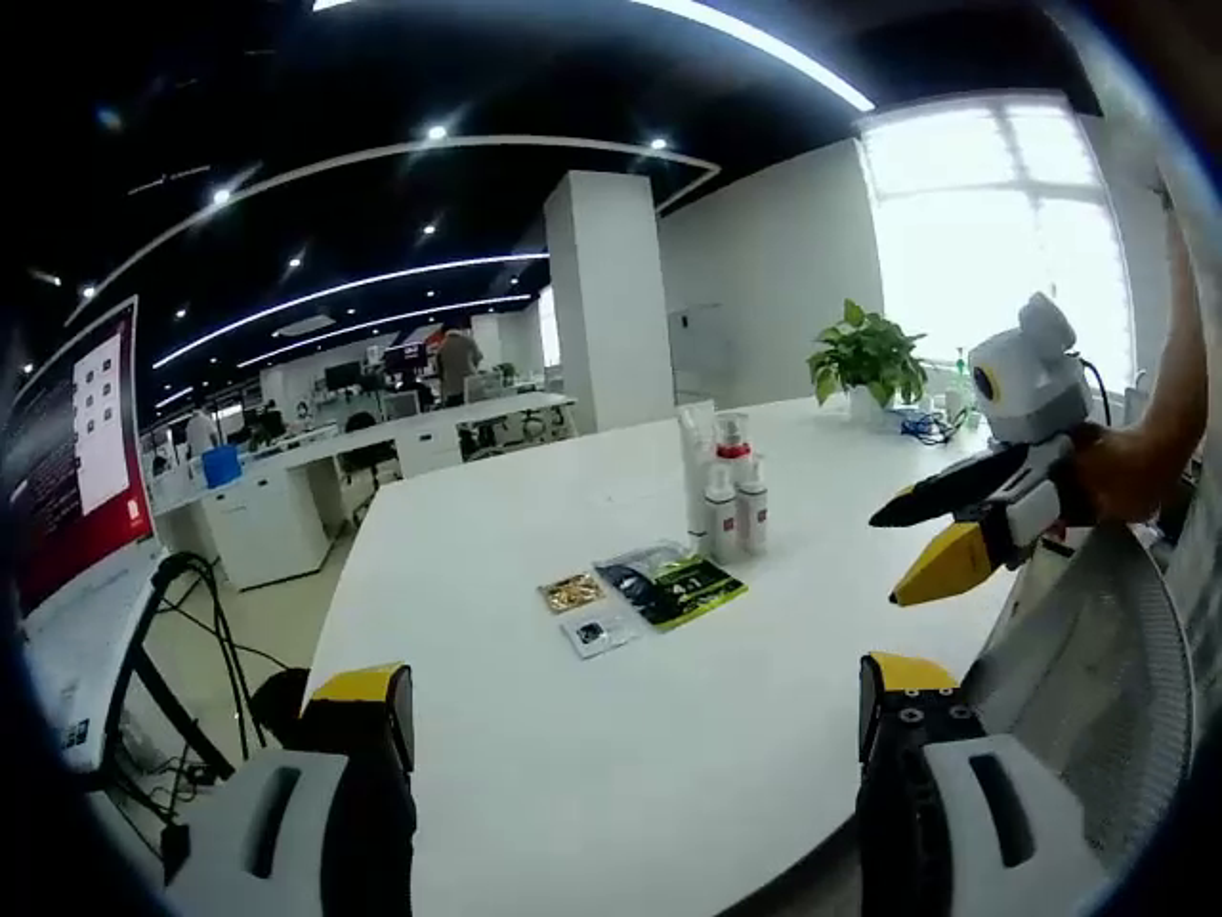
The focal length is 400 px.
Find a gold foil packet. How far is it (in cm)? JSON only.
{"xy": [579, 591], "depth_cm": 43.8}
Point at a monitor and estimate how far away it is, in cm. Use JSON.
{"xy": [340, 377], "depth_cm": 415.6}
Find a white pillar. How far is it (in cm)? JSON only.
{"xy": [600, 211], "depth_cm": 251.0}
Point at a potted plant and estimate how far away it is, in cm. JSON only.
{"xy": [867, 362], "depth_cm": 95.7}
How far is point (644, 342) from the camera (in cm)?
299.3
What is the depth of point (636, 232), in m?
2.683
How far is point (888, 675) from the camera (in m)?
0.084
